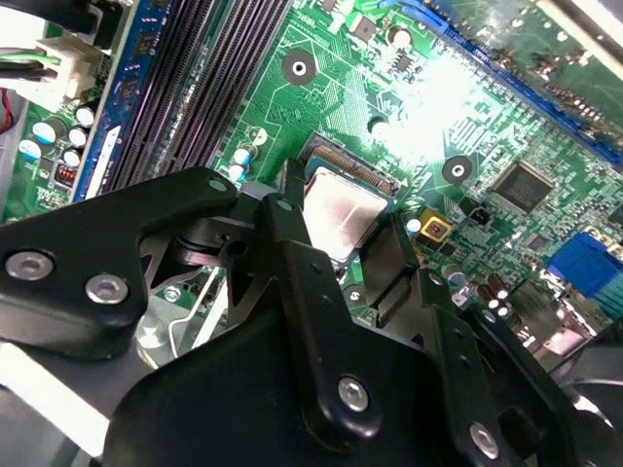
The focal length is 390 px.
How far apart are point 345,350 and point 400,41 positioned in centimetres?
10.1

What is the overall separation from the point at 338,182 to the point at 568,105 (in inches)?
2.96

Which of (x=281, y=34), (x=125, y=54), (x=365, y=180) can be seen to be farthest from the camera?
(x=365, y=180)

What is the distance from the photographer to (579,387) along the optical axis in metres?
0.137

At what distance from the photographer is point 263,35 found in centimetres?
13.0

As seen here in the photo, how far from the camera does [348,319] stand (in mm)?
78

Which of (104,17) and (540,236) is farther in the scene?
(540,236)

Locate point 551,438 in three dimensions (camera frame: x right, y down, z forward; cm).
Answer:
(5.5, 4.7, 8.7)

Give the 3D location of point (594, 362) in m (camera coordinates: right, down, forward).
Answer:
(0.099, 0.046, 0.133)

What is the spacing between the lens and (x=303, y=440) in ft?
0.193

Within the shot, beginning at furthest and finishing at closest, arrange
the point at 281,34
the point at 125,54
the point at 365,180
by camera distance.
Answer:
the point at 365,180
the point at 281,34
the point at 125,54

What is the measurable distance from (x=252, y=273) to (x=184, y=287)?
8.8 cm

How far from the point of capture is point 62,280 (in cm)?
6.2

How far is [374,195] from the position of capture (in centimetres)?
14.8

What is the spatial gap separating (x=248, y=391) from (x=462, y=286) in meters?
0.149

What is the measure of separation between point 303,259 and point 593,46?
0.070 metres

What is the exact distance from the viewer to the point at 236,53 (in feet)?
0.436

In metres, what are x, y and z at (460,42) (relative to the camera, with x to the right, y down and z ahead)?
(0.049, -0.061, 0.124)

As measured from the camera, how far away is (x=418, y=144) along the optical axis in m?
0.152

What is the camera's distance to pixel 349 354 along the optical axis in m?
0.070

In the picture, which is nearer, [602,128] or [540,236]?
[602,128]

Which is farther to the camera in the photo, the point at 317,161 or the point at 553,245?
the point at 553,245

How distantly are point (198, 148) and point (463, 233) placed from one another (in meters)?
0.119
